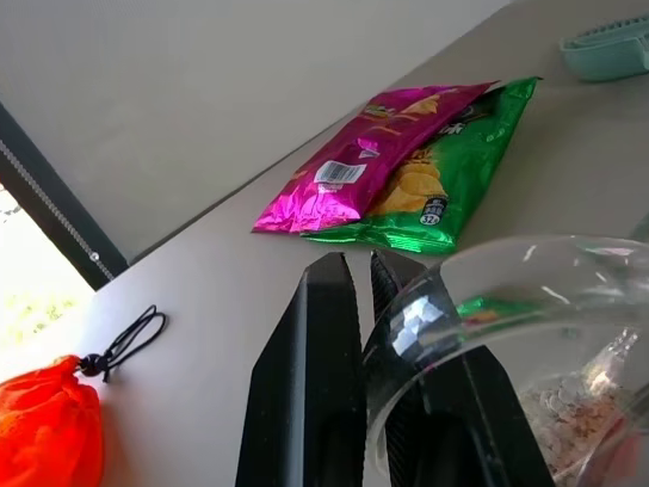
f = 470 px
1. Work out how far the point at 93,11 is from the camera's viewpoint. Tell me briefly.
Looks like 52.8 cm.
2. how far away is the point at 259,125 from the camera in this shot
Tell me briefly.
65.0 cm.
3. Depth to the point at 106,49, please. Tell me briefly.
Approximately 54.6 cm.
4. The point at 395,134: more than 80 cm from the lens or not?
no
5. What's the range from the camera to the point at 506,380? Tell me briefly.
Somewhere near 6.6 cm.
